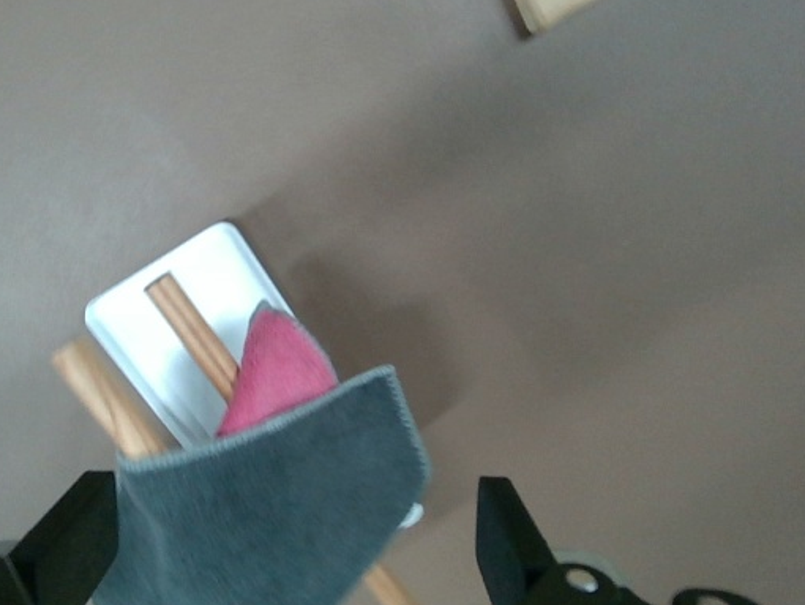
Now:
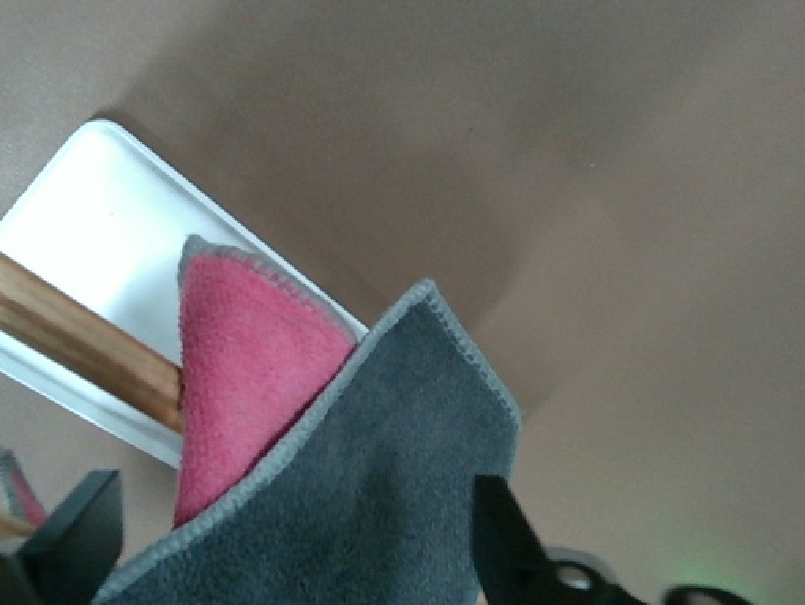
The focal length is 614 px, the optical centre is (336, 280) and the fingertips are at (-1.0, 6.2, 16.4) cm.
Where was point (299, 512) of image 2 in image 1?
[280, 456]
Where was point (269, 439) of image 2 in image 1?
[274, 411]
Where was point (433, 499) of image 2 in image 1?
[357, 496]
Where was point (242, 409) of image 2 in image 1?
[265, 393]
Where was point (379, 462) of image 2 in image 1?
[331, 459]
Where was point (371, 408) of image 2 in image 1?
[336, 427]
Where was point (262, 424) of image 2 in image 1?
[273, 404]
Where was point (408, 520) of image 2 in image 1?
[338, 500]
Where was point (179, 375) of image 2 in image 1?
[239, 369]
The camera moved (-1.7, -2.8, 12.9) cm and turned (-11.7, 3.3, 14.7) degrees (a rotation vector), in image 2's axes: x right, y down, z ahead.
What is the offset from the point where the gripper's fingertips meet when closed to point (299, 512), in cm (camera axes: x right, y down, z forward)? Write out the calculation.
In image 1: (280, 456)
Lens distortion: small
With the camera's turn undone = (280, 456) rotated by (11.7, -3.3, -14.7) degrees = (277, 340)
Disparity in y = 340 - 512 = -172 px
Pixels from centre = 340 - 280 = 60 px
Depth = (focal length · move down - pixels from centre · move ahead) / disparity = (614 · (-2.8) - 60 · 12.9) / (-172) = (-1719.2 - 774) / (-172) = -2493.2 / (-172) = 14.5 cm
Right of the camera = (x - centre x) · depth / focal length = (299 - 336) · 14.5 / 614 = -0.9 cm
Down from the camera = (y - centre y) · depth / focal length = (512 - 280) · 14.5 / 614 = 5.5 cm
From the fingertips = (right, down, depth) - fingertips = (-0.9, 5.5, 14.5) - (-1.0, 6.2, 16.4) = (0.1, -0.7, -1.9) cm
Between the fingers? yes
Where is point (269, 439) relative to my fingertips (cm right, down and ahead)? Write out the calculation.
In image 1: (274, 411)
Lens distortion: small
With the camera's turn undone = (274, 411) rotated by (11.7, -3.3, -14.7) degrees = (259, 301)
Disparity in y = 301 - 439 = -138 px
Pixels from centre = 301 - 280 = 21 px
Depth = (focal length · move down - pixels from centre · move ahead) / disparity = (614 · (-2.8) - 21 · 12.9) / (-138) = (-1719.2 - 270.9) / (-138) = -1990.1 / (-138) = 14.4 cm
Right of the camera = (x - centre x) · depth / focal length = (269 - 336) · 14.4 / 614 = -1.6 cm
Down from the camera = (y - centre y) · depth / focal length = (439 - 280) · 14.4 / 614 = 3.7 cm
From the fingertips = (right, down, depth) - fingertips = (-1.6, 3.7, 14.4) - (-1.0, 6.2, 16.4) = (-0.6, -2.5, -2.0) cm
Between the fingers? no
